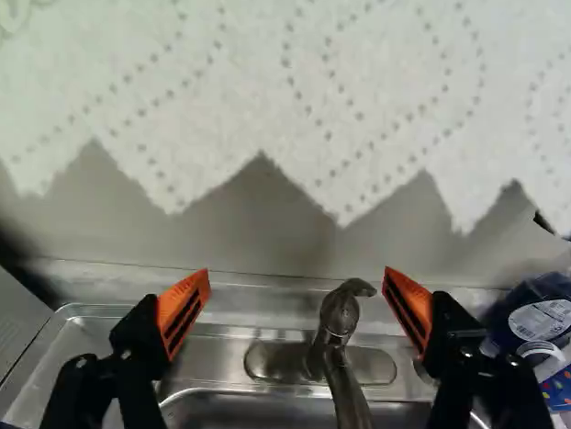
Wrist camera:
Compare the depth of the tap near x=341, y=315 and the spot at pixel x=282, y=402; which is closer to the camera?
the tap near x=341, y=315

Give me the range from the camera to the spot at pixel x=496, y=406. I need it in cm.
9.1 centimetres

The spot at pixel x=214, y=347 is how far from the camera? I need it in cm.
38.5 centimetres

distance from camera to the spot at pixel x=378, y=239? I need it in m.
0.331 metres

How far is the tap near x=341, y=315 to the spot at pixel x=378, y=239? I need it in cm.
13.7 centimetres

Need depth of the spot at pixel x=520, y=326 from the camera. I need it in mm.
329 millimetres

